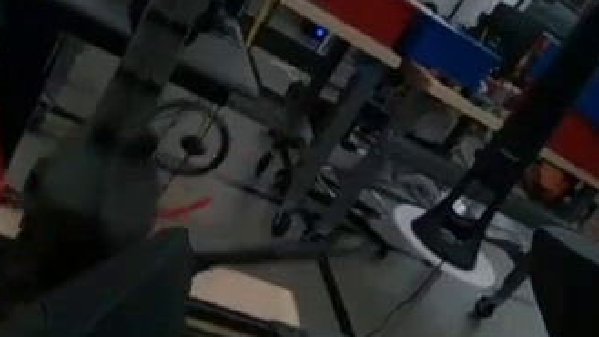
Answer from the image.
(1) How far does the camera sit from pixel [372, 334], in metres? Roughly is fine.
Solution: 2.47
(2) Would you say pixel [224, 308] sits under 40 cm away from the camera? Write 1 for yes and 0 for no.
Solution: 0
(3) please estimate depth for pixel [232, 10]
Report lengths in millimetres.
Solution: 1442
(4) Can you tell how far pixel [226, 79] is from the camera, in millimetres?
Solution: 1055
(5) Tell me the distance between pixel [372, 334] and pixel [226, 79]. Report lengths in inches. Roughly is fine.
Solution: 67
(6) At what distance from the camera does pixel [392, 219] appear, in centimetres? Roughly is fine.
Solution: 195
